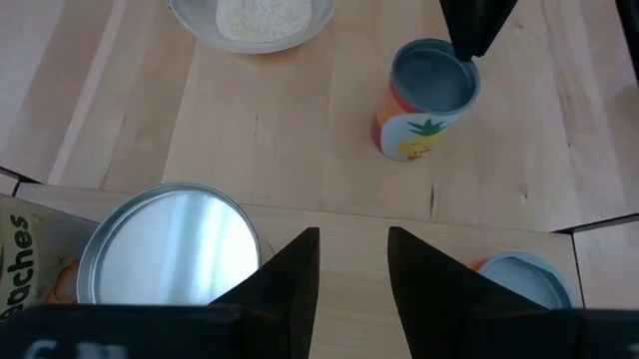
the can at 431,91 offset from the jaw tips along pointing direction	0.139 meters
sideways move to the can at 431,91	Right by 0.066 meters
vertical error from the gripper axis to the can at 431,91, wrist view	Up by 0.039 meters
